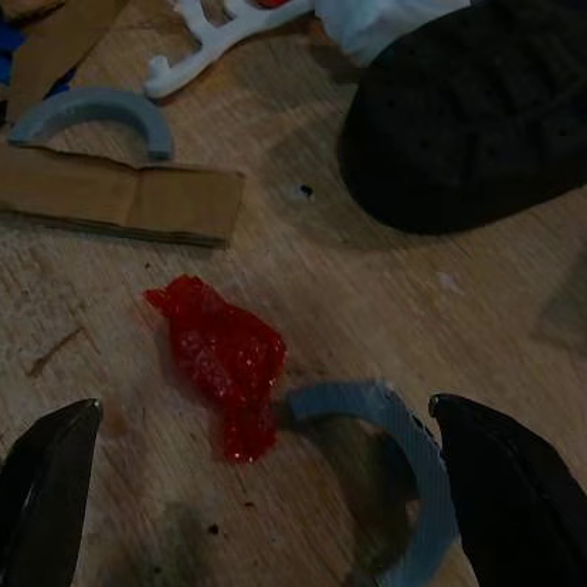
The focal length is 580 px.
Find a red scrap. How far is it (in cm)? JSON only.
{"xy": [226, 348], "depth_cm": 19.0}
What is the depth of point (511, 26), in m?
0.203
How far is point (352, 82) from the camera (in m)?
0.248
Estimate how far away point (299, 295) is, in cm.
20.3
